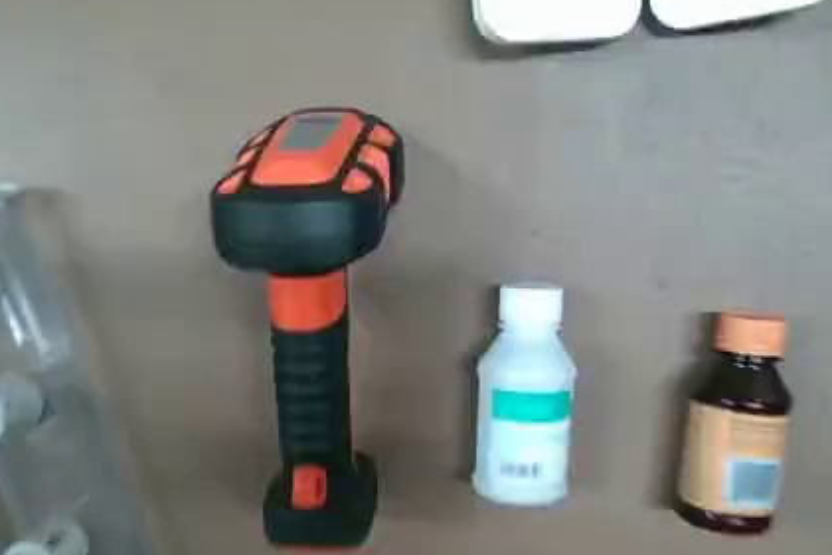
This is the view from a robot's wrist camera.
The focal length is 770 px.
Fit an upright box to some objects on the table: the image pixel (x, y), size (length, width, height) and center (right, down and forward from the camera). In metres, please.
orange black barcode scanner: [311, 194], [0.184, 0.064, 0.102], [-0.043, 0.021, 0.336] m
white plastic bottle: [526, 376], [0.098, 0.043, 0.044], [0.052, 0.052, 0.359] m
brown medicine bottle: [730, 480], [0.098, 0.041, 0.042], [0.147, 0.064, 0.352] m

